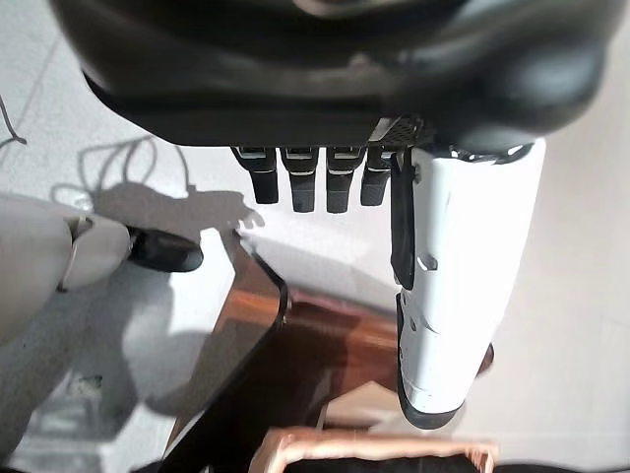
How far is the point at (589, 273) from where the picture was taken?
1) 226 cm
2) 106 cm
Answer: 2)
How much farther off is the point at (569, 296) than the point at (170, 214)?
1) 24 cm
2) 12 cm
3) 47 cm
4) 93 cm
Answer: 3)
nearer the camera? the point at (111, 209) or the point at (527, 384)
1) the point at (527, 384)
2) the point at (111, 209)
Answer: 2)
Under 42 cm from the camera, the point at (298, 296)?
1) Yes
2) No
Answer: 1)
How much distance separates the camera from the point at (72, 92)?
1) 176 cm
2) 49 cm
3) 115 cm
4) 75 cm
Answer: 2)
